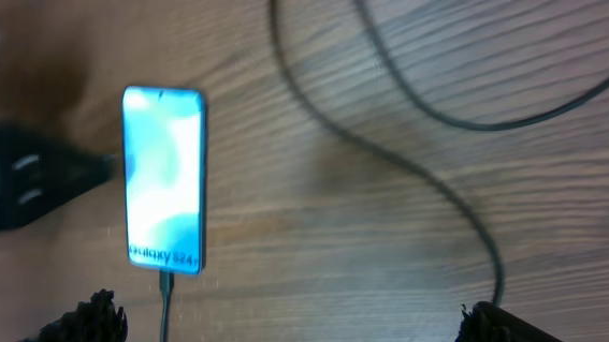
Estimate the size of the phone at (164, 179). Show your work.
Actual size ≈ 15.7 cm
Edge pixels: (164, 88), (164, 269)
Apparent size = 269 - 88 = 181 px
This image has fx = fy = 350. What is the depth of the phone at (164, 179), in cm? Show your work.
Depth = focal length * actual size / apparent size = 350 * 15.7 / 181 = 30.4 cm
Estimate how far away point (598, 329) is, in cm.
25.2
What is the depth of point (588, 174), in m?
0.23
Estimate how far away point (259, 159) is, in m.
0.28
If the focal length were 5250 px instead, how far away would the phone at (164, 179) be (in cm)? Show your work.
Depth = focal length * actual size / apparent size = 5250 * 15.7 / 181 = 455.4 cm
